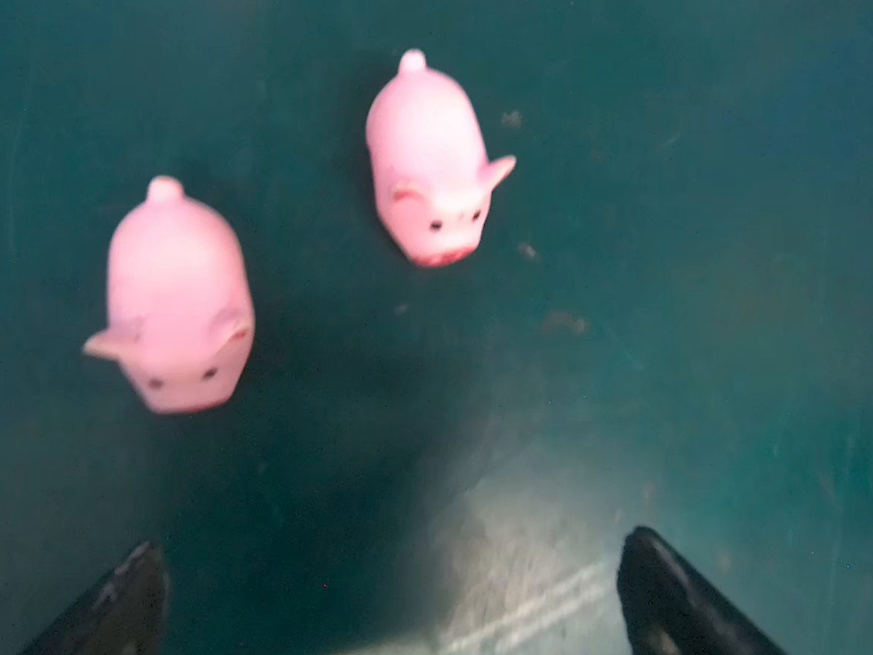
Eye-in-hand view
gripper advance needed to reach the pink toy pig at [436, 177] (millimeters): 59
gripper-frame in-plane TCP move to the pink toy pig at [436, 177] (millimeters; count right and up as positive): (13, 50)
